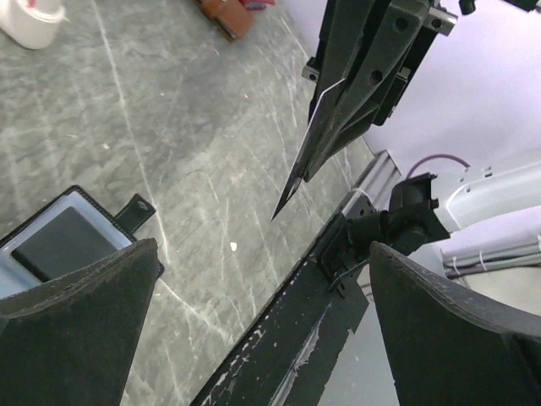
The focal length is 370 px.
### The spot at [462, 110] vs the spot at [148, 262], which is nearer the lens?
I'd say the spot at [148, 262].

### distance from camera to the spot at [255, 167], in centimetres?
Depth: 46.4 cm.

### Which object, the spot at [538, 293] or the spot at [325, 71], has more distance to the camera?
The spot at [538, 293] is further away.

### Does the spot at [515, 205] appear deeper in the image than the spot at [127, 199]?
Yes

